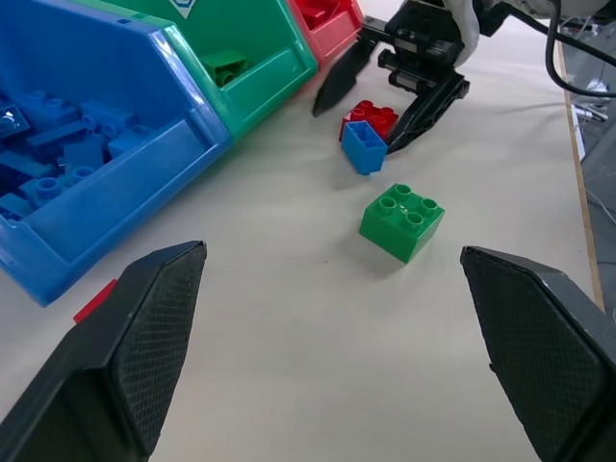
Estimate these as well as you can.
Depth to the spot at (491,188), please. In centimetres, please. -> approximately 24.8 centimetres
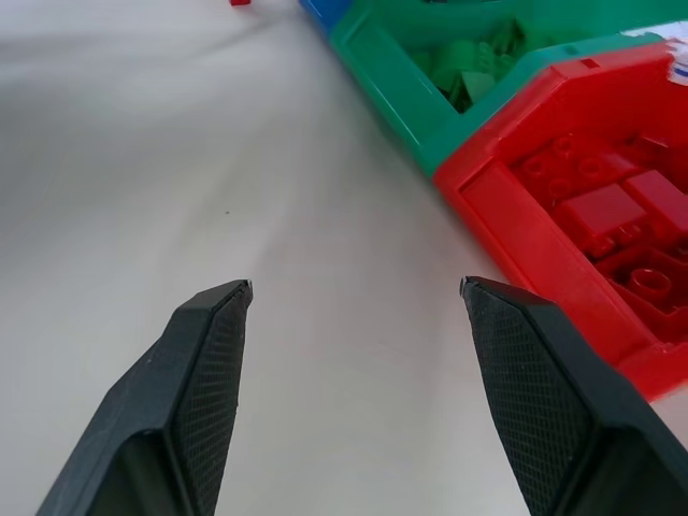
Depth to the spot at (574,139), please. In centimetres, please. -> approximately 19.6 centimetres
